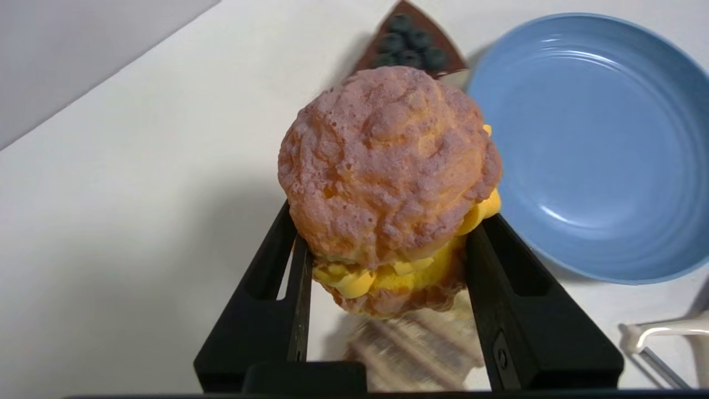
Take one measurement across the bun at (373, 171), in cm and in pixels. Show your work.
True size ≈ 6.0 cm
Opposite edges: (289, 207), (482, 125)
Apparent size = √((482 − 289)² + (207 − 125)²) = 210 px
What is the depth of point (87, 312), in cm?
22.6
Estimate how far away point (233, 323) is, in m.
0.08
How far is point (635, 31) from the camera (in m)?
0.27
